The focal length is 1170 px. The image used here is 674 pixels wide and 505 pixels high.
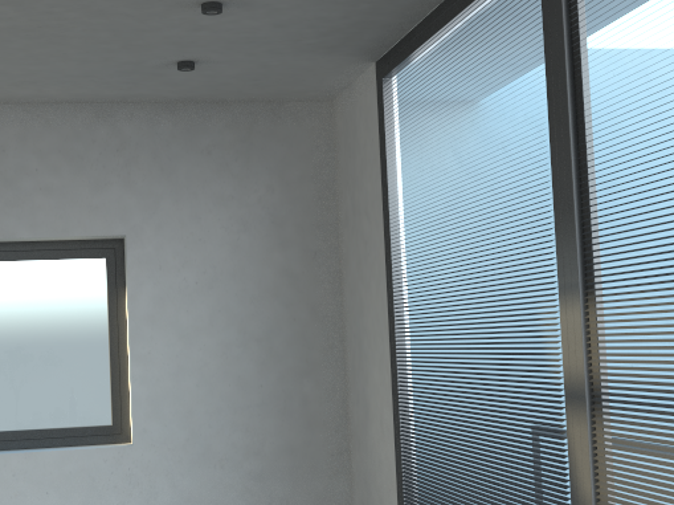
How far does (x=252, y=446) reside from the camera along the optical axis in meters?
6.18

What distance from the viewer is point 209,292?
6202 mm

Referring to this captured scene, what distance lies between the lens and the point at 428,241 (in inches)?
194

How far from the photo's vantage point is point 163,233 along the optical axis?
617 cm

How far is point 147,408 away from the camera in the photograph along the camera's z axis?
607cm

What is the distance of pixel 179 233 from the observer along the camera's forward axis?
20.3 ft

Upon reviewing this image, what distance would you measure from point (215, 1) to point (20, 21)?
31.0 inches

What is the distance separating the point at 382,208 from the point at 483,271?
134cm

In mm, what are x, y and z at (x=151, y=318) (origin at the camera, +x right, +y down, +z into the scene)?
(-974, 348, 6116)

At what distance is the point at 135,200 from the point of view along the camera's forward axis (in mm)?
6149

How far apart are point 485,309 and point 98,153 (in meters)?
2.66

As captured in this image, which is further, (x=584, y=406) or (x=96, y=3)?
(x=96, y=3)

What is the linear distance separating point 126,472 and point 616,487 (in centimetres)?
333

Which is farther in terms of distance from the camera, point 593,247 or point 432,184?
point 432,184

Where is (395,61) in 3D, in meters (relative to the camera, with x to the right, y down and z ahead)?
(0.26, -0.85, 5.25)

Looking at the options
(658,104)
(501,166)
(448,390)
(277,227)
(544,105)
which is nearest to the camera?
(658,104)

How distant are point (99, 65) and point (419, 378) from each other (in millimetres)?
2018

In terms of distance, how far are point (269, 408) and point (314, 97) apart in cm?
168

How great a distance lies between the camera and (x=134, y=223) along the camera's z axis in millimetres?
6136

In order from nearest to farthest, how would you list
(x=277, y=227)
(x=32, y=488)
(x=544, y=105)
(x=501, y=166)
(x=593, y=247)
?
1. (x=593, y=247)
2. (x=544, y=105)
3. (x=501, y=166)
4. (x=32, y=488)
5. (x=277, y=227)

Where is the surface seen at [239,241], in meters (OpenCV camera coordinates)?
(-0.53, -0.06, 6.26)

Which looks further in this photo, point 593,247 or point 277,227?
point 277,227

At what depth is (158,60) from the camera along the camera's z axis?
5.29 meters
